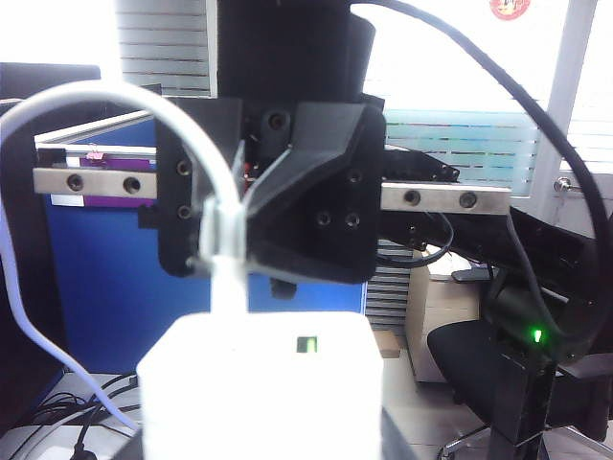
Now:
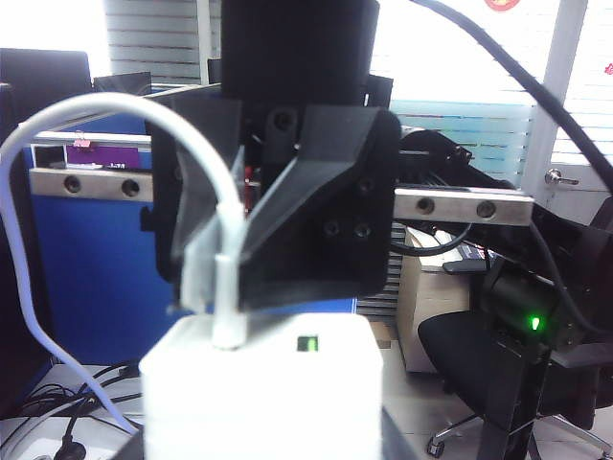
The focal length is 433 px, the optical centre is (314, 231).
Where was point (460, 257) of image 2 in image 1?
[469, 266]
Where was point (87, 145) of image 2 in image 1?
[100, 157]
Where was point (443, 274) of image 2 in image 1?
[452, 283]
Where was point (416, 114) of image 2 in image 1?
[423, 123]
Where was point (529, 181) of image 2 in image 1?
[537, 189]
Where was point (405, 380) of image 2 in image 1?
[415, 390]
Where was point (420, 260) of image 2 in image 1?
[429, 269]
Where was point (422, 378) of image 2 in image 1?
[432, 388]
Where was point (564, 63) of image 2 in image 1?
[572, 71]
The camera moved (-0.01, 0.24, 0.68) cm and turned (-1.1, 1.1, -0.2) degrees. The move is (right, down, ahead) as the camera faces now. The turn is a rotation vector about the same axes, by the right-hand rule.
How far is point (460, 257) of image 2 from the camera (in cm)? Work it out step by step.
Match in image 1: (469, 266)
Lens distortion: small
With the camera's turn undone = (469, 266) rotated by (1.1, -1.1, 0.2) degrees = (459, 258)
Parallax in x = 459 - 460 = -1 px, too small to triangulate
Depth by eye ≈ 186.7 cm
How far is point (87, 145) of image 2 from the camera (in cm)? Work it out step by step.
Match in image 1: (100, 157)
Lens distortion: small
With the camera's turn undone = (100, 157) rotated by (1.1, -1.1, 0.2) degrees = (89, 147)
Parallax in x = 89 - 87 = 2 px, too small to triangulate
Depth by eye ≈ 67.4 cm
